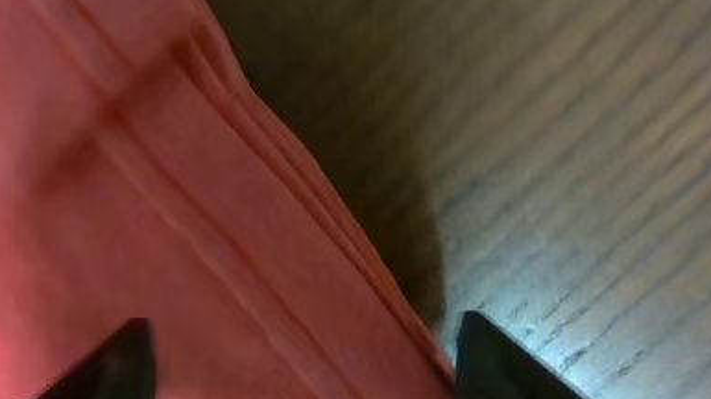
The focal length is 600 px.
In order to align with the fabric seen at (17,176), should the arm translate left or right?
left
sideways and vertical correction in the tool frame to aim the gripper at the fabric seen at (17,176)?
left by 4.8 centimeters and up by 2.4 centimeters
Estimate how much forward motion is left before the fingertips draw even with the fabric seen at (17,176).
1.8 centimeters
